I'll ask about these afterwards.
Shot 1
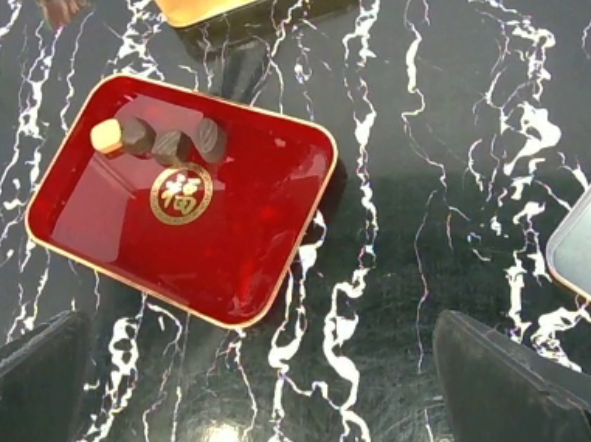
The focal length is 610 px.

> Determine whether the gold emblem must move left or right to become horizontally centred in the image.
Right.
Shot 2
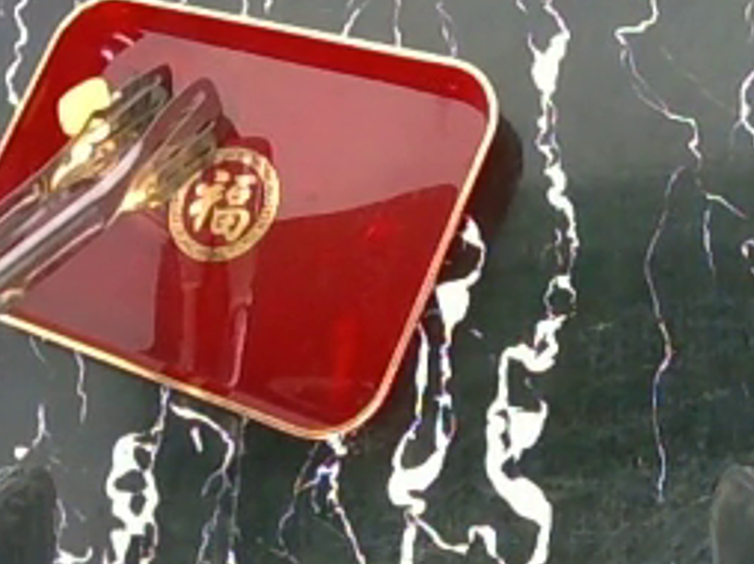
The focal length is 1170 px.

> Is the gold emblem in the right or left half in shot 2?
Left.
